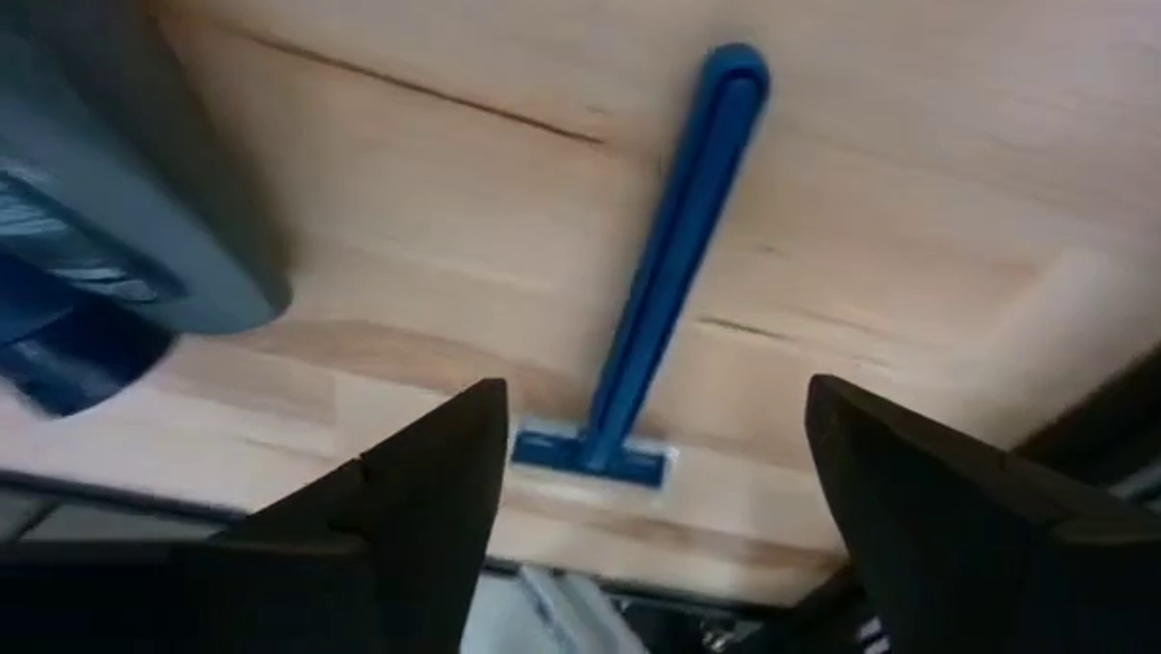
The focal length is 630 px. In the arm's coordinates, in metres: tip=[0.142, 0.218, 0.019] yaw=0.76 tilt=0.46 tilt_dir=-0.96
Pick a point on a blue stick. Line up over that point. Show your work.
Blue stick: pixel (662, 277)
Spot straight below the gripper: (673, 316)
Gap right in the picture ≈ -0.003 m
Gap up in the picture ≈ 0.010 m
Picture right, in the arm's axes = (cos(yaw), sin(yaw)) = (cos(0.76), sin(0.76)) = (0.725, 0.689)
Picture up, in the arm's axes = (-sin(yaw), cos(yaw)) = (-0.689, 0.725)
Move = gap right × picture right + gap up × picture up = -0.003 × (0.725, 0.689) + 0.010 × (-0.689, 0.725) = (-0.009, 0.005) m
Target = tip + move = (0.142, 0.218) + (-0.009, 0.005) = (0.133, 0.223) m
Length of the move = √((-0.009)² + 0.005²) = 0.010 m
Lined up to begin with (within 0.02 m)? 0.010 < 0.02, so yes
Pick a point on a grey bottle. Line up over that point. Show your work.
Grey bottle: pixel (116, 174)
Spot straight below the gripper: (673, 316)
Gap right in the picture ≈ -0.075 m
Gap up in the picture ≈ 0.045 m
Picture right, in the arm's axes = (cos(yaw), sin(yaw)) = (cos(0.76), sin(0.76)) = (0.725, 0.689)
Picture up, in the arm's axes = (-sin(yaw), cos(yaw)) = (-0.689, 0.725)
Move = gap right × picture right + gap up × picture up = -0.075 × (0.725, 0.689) + 0.045 × (-0.689, 0.725) = (-0.085, -0.019) m
Target = tip + move = (0.142, 0.218) + (-0.085, -0.019) = (0.057, 0.199) m
Length of the move = √((-0.085)² + (-0.019)²) = 0.087 m
Lined up to begin with (within 0.02 m)? 0.087 ≥ 0.02, so no
